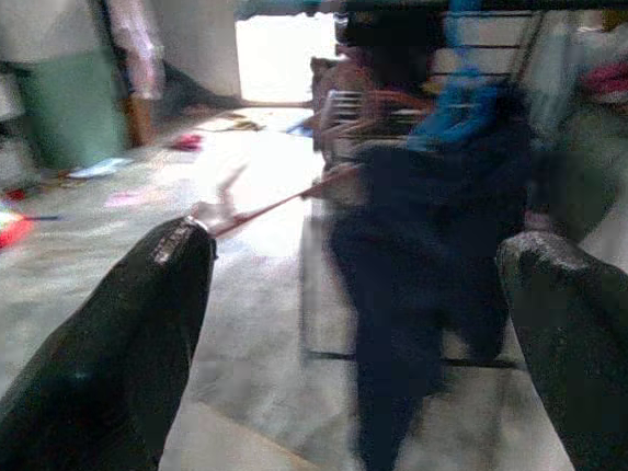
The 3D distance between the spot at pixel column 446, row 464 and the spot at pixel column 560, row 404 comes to eighty-nine centimetres.
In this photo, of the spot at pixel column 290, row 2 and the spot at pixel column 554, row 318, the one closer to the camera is the spot at pixel column 554, row 318.
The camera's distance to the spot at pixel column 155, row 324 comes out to seven centimetres.
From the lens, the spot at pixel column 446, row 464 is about eighty-four centimetres away.
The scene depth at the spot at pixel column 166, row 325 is seven centimetres.
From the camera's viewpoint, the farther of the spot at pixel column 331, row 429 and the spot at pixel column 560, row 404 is the spot at pixel column 331, row 429.
